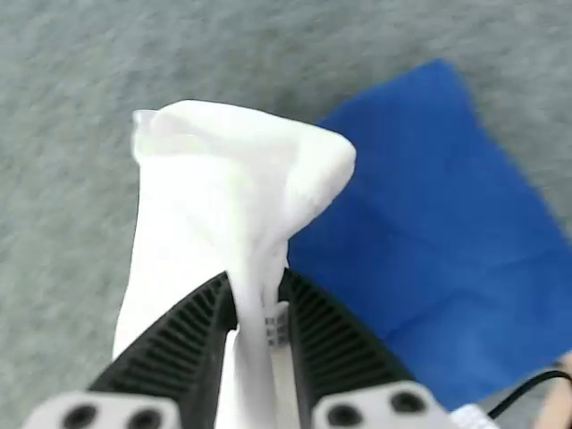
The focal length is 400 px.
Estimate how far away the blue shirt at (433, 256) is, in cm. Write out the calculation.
True size ≈ 16.1 cm
Edges: (333, 113), (519, 379)
Apparent size = √((519 - 333)² + (379 - 113)²) = 325 px
Depth = focal length × true size / apparent size = 400 × 16.1 / 325 = 19.8 cm
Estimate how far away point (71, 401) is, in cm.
7.4
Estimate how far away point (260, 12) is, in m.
0.245
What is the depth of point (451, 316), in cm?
20.5
